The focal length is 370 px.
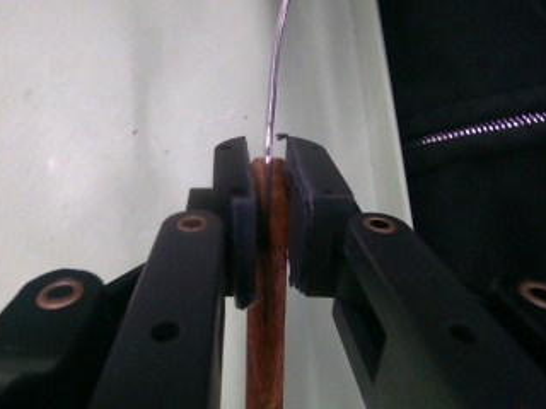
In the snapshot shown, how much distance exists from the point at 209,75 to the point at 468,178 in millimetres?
135

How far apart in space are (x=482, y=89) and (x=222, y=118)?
0.408 feet

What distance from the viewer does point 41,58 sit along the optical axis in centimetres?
17.4

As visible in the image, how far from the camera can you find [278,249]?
102mm

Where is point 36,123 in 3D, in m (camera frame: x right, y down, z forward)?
(-0.111, -0.038, 0.165)

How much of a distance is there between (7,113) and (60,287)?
14.6 cm

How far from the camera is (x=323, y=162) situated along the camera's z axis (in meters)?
0.103

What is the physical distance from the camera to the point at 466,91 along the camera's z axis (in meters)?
0.187

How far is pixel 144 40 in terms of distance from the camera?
18.7cm

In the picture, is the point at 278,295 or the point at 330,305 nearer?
the point at 278,295

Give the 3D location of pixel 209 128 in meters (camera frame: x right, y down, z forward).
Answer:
(-0.032, -0.037, 0.180)

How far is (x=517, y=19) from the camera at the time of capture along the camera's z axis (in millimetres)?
191

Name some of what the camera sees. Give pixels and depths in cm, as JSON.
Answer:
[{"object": "green tray", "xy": [50, 128], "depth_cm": 16.5}]

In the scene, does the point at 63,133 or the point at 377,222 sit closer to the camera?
the point at 377,222

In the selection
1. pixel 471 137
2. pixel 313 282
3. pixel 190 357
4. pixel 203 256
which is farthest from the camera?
pixel 471 137

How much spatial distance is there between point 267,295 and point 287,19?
16.6cm

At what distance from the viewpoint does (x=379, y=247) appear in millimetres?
75

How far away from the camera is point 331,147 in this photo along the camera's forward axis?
0.621 feet
